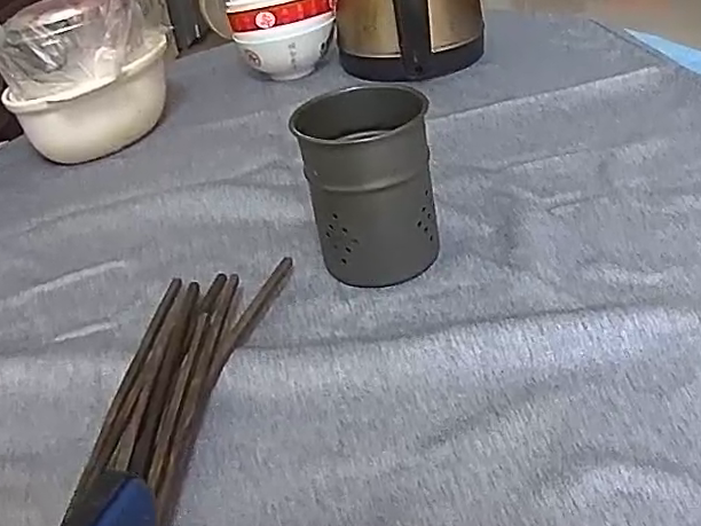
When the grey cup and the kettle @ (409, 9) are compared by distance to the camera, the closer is the grey cup.
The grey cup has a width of 6.9 centimetres.
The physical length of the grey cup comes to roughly 12.6 centimetres.
